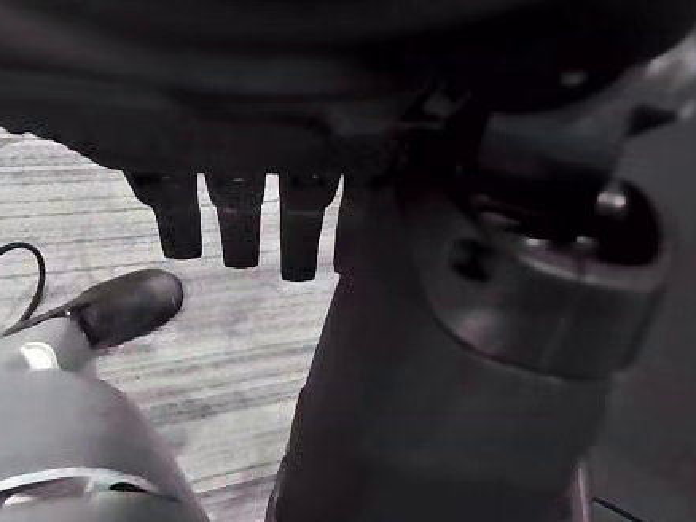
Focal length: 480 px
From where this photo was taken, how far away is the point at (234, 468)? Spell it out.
Sixty centimetres.

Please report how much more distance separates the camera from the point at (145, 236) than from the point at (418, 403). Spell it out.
Forty-nine centimetres.

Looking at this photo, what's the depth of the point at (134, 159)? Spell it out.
Seven centimetres.

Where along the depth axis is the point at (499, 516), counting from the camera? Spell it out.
Eight centimetres.

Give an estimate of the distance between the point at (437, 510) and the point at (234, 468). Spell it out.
Fifty-nine centimetres.

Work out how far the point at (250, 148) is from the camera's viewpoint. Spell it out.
Seven centimetres.

